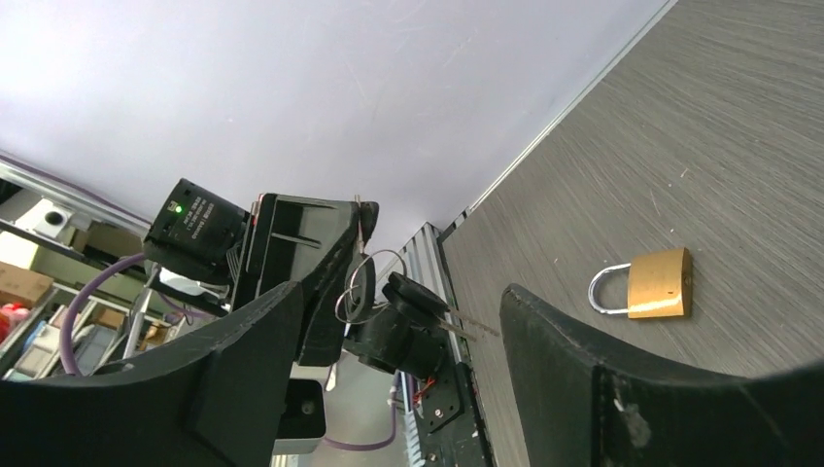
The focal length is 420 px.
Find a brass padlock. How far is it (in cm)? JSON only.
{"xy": [659, 282], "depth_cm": 38.0}
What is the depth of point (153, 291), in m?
0.59
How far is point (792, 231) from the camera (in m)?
0.33
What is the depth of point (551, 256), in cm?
53.1
